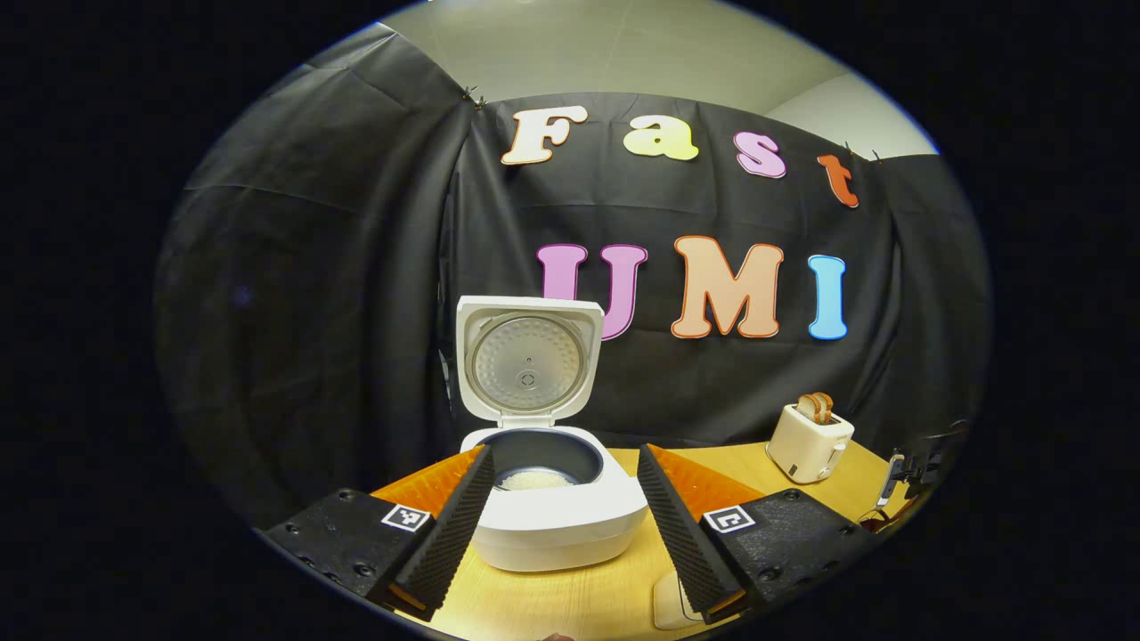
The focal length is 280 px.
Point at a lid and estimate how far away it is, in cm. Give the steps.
Location: (528, 339)
Edges: (457, 360), (596, 363)
Span in pixels = √((596 - 457)² + (363 - 360)²) = 139 px
Actual span ≈ 22.8 cm
Distance from the camera = focal length · actual span / span in pixels = 280 · 22.8 / 139 = 45.9 cm
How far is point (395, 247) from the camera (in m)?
0.606
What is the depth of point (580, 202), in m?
0.754
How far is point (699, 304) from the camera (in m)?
0.694
